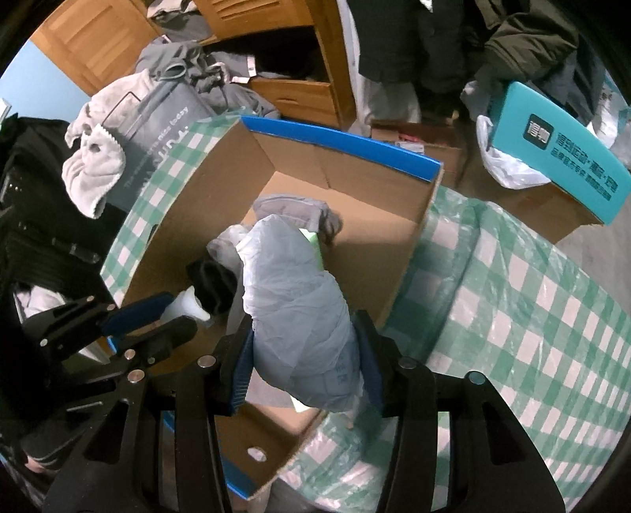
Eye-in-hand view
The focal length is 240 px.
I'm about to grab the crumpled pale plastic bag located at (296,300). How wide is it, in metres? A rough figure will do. 0.04 metres
